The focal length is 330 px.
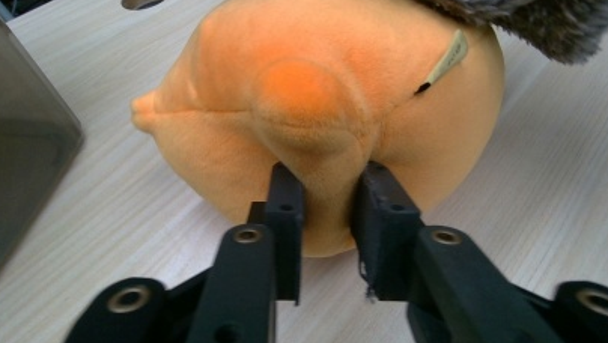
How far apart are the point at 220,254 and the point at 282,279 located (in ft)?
0.065

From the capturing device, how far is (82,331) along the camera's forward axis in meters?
0.050

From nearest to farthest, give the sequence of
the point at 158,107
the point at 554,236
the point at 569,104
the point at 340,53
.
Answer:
the point at 340,53, the point at 158,107, the point at 554,236, the point at 569,104

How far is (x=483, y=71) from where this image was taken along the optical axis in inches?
4.34

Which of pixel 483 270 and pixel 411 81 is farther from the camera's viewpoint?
pixel 411 81

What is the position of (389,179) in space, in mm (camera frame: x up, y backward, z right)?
(-2, -90, 23)

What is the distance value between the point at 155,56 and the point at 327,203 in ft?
0.760

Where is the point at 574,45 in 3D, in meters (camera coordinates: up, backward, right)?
(0.043, -0.113, 0.093)

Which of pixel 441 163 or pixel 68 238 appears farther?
pixel 68 238

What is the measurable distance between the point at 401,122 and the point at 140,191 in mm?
155

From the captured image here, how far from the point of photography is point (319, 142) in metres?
0.083

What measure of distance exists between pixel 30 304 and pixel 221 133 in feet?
0.480

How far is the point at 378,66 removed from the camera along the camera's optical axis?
0.334 feet

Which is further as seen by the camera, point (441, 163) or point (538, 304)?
point (441, 163)

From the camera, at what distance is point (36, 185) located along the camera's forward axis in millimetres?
186

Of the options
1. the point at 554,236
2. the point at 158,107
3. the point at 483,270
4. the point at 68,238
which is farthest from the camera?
the point at 68,238

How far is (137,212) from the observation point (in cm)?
18.1

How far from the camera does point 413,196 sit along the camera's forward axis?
0.377 ft

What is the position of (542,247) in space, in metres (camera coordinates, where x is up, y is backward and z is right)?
(-0.036, -0.153, 0.111)

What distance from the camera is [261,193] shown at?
0.348 feet

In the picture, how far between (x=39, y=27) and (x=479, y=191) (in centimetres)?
39.3

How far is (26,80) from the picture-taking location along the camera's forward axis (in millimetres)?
169

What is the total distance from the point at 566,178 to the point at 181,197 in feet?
0.681
